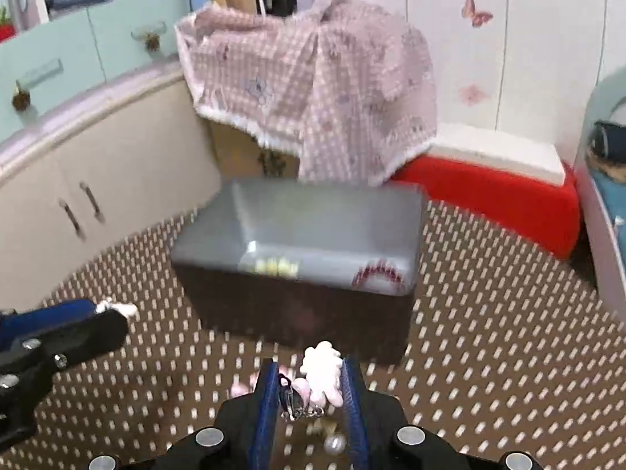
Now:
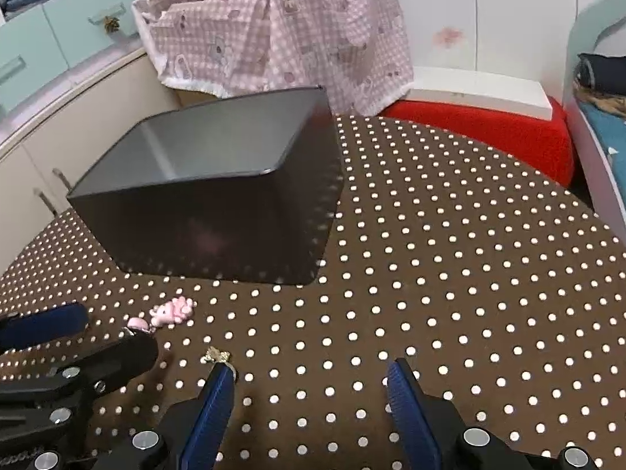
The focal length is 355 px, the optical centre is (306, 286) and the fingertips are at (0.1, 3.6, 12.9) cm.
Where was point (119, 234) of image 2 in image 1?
[211, 296]
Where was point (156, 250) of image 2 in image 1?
[246, 315]
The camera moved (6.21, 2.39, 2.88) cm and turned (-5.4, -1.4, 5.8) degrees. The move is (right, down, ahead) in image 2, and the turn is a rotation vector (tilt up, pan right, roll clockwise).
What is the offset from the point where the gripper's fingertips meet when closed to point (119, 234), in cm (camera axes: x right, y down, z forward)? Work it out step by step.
Match in image 1: (211, 296)
Lens distortion: too large to triangulate
Estimated depth ~ 18.6 cm
Right of the camera ~ -11.0 cm
Down from the camera ~ -3.1 cm
Offset = (right, down, depth) - fingertips = (-11.0, -3.1, 18.6) - (0.1, 3.6, 12.9) = (-11.1, -6.7, 5.7) cm
Between the fingers? no
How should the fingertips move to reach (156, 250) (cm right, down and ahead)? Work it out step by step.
Match in image 1: (246, 315)
Lens distortion: too large to triangulate
Estimated depth ~ 19.0 cm
Right of the camera ~ -8.6 cm
Down from the camera ~ -2.1 cm
Offset = (right, down, depth) - fingertips = (-8.6, -2.1, 19.0) - (0.1, 3.6, 12.9) = (-8.7, -5.7, 6.1) cm
Between the fingers? no
